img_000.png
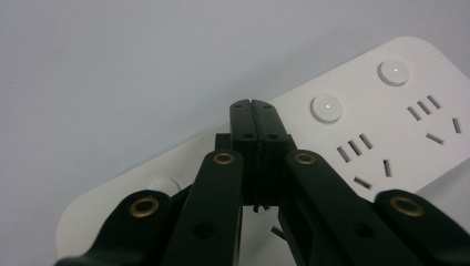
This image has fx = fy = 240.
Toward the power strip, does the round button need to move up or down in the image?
down
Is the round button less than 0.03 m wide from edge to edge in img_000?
yes
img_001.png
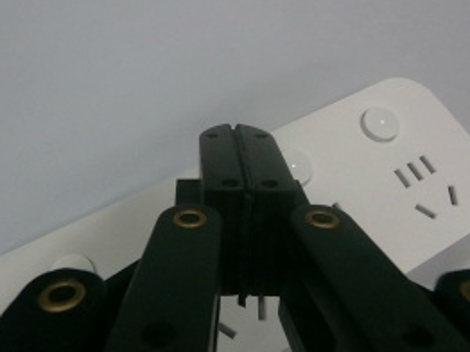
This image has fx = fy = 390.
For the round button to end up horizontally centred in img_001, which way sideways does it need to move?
left
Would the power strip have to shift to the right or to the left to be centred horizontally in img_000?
left
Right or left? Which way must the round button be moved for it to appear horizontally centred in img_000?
left
